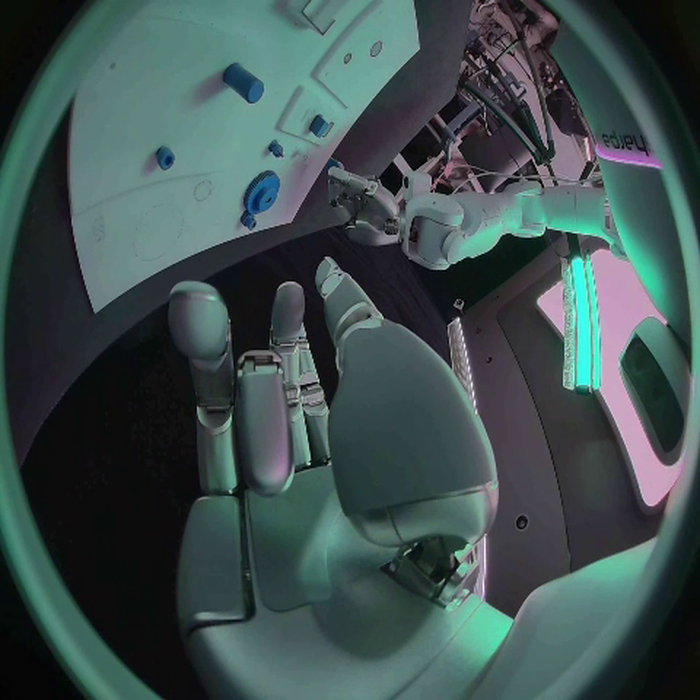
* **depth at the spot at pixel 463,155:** 98 cm
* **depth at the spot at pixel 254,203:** 24 cm
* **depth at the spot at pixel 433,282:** 266 cm
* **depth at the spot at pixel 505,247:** 204 cm
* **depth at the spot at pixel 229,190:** 19 cm
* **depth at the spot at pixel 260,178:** 21 cm
